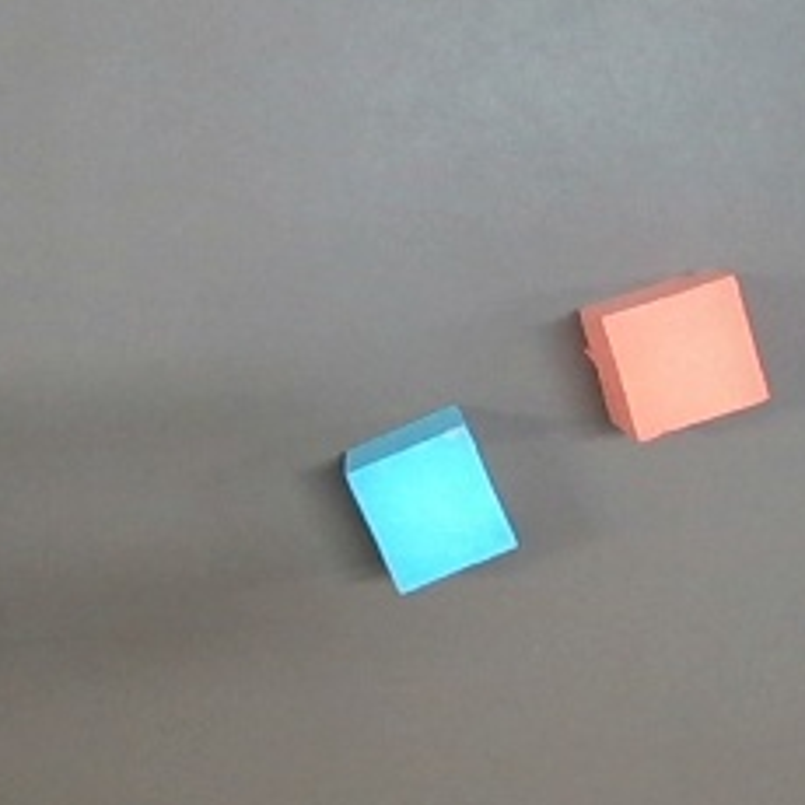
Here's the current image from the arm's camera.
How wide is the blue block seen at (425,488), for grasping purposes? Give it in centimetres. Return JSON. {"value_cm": 5.8}
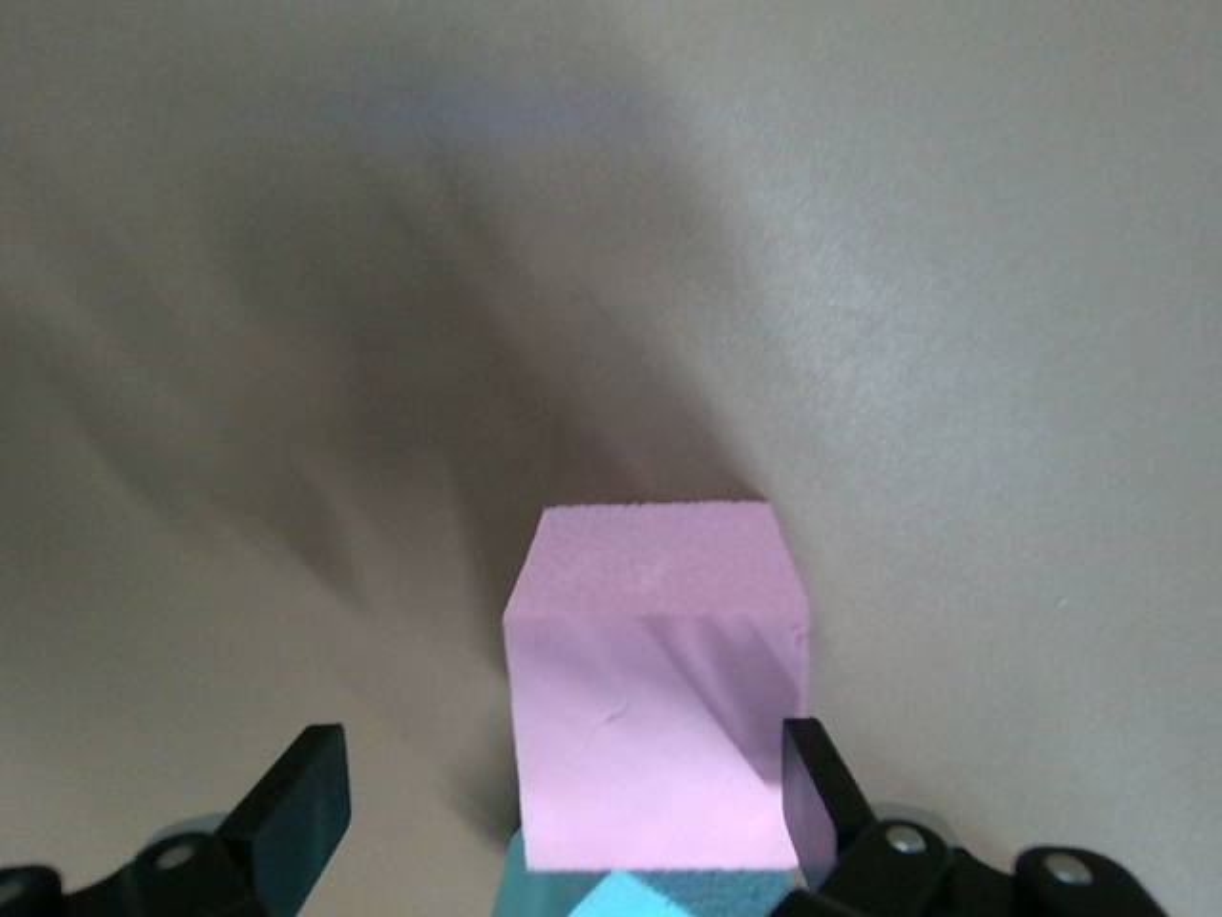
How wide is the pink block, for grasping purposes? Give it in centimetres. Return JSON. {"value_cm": 5.7}
